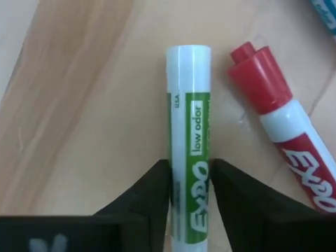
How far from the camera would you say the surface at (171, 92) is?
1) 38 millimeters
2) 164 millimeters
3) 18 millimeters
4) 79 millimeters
4
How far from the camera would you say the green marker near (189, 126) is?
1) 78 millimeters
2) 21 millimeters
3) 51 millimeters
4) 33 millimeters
1
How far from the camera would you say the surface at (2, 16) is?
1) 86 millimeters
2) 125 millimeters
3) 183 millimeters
1
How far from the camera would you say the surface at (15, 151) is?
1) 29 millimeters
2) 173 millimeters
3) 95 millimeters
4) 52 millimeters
3
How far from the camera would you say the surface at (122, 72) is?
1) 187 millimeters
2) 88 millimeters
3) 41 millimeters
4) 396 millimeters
2
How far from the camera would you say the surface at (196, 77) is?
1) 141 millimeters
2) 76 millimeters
2
